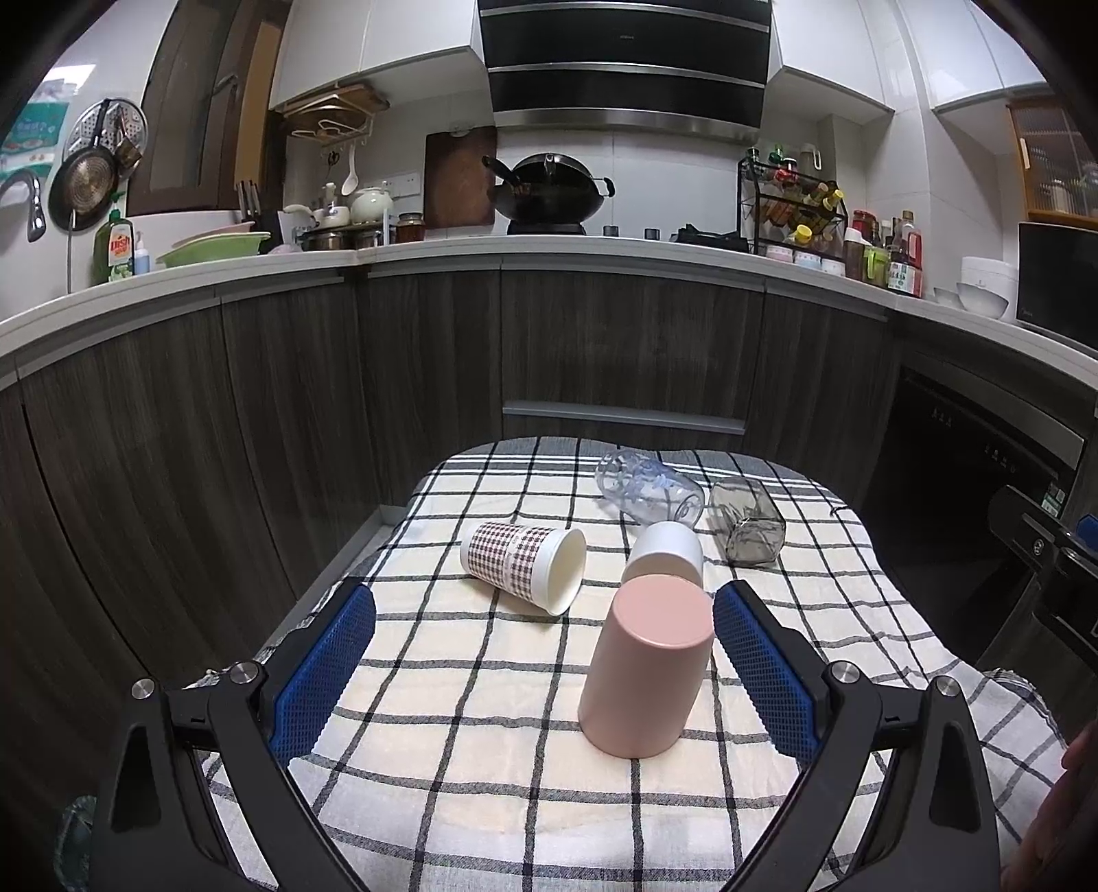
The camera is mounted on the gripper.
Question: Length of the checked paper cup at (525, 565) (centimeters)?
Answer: 10.4 cm

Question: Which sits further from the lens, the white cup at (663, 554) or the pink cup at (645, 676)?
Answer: the white cup

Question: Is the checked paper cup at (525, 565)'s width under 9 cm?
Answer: yes

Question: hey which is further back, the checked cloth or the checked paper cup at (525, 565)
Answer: the checked paper cup

